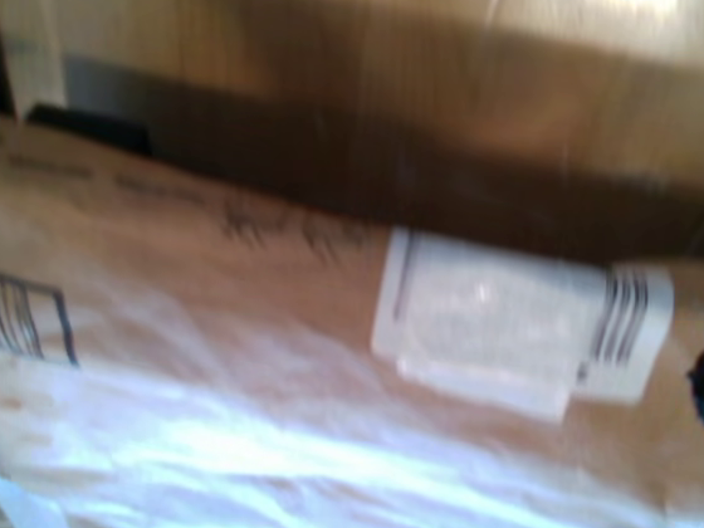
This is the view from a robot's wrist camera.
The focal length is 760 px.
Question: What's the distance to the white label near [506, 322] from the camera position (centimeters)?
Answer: About 20.8 centimeters.

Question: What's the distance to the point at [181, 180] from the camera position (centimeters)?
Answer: About 23.1 centimeters.

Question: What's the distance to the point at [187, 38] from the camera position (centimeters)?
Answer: About 29.9 centimeters.

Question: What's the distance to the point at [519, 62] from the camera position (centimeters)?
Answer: About 26.3 centimeters.

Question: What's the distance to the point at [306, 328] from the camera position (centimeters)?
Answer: About 22.3 centimeters.

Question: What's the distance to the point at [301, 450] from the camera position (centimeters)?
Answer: About 27.2 centimeters.

